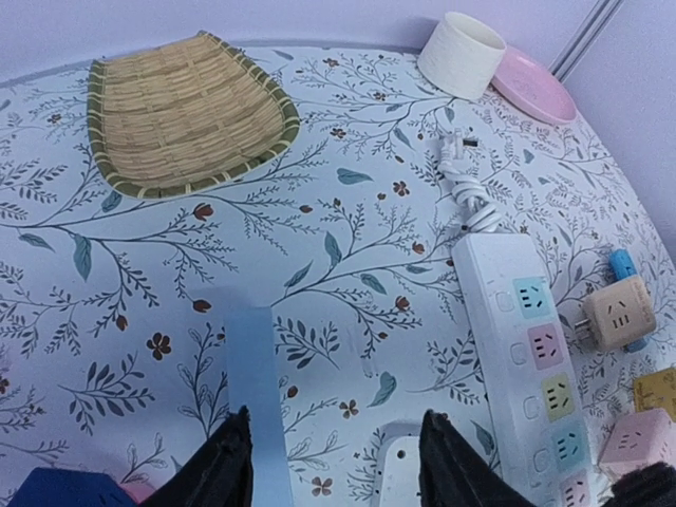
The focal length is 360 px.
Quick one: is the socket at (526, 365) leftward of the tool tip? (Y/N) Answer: N
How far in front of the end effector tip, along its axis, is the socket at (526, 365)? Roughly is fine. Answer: around 11 centimeters
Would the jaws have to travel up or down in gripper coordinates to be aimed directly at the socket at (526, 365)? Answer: down
